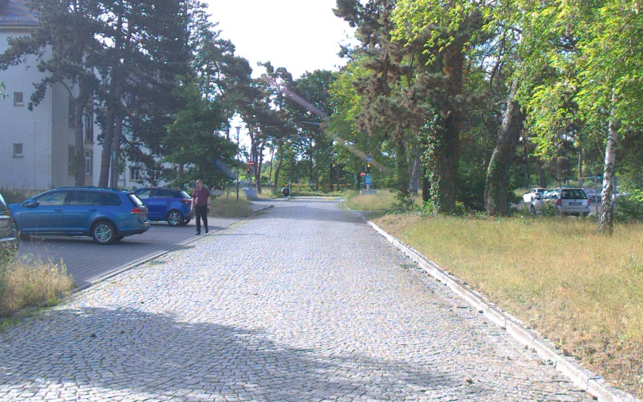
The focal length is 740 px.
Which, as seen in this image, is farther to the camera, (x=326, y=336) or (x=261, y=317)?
(x=261, y=317)

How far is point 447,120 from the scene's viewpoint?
2666cm

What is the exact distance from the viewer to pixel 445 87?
24.7 m

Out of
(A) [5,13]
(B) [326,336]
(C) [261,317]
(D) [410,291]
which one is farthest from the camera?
(A) [5,13]

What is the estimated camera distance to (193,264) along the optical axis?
15.4 meters

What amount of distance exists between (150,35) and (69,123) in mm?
9881

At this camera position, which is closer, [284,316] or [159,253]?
[284,316]

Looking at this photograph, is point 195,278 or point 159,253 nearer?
point 195,278

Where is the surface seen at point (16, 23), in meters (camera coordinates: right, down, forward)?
(-21.24, -11.74, 51.09)

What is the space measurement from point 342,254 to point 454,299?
676 centimetres

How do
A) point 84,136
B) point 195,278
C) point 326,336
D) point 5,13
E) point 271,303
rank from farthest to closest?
1. point 84,136
2. point 5,13
3. point 195,278
4. point 271,303
5. point 326,336

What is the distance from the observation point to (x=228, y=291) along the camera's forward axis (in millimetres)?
11119

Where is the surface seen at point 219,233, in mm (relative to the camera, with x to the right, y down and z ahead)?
(-3631, 1113, 26196)

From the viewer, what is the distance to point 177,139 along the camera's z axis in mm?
41904

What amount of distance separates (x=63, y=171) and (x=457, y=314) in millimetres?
49128

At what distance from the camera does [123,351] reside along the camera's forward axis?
6969 mm

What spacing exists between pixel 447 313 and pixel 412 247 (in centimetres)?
933

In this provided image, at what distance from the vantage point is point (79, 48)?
47.4 m

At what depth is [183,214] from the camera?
97.1 feet

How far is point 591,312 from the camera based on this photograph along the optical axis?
7.64 m

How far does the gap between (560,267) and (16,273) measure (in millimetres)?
8106

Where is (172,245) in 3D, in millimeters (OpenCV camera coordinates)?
(-4161, 1195, 20662)

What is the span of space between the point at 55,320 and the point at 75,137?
5064cm
